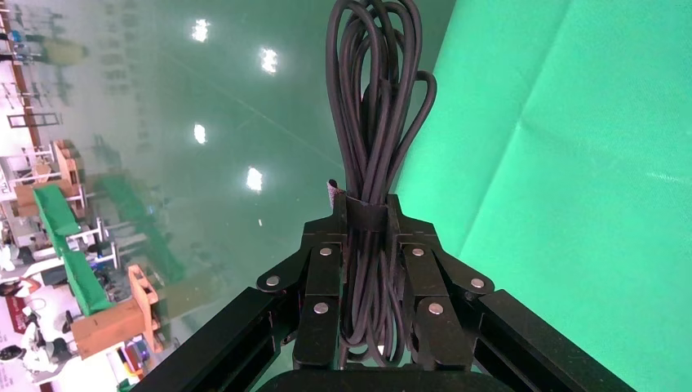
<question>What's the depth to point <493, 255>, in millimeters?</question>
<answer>Estimated at 421 mm.</answer>
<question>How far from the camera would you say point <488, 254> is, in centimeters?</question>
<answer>I'd estimate 42.4 cm.</answer>
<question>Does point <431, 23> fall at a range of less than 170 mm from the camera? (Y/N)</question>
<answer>N</answer>
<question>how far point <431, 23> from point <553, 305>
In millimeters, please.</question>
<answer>About 341 mm apart.</answer>
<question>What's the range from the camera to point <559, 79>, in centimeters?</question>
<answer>That's 32.9 cm.</answer>
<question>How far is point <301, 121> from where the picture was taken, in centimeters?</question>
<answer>55.5 cm, roughly.</answer>
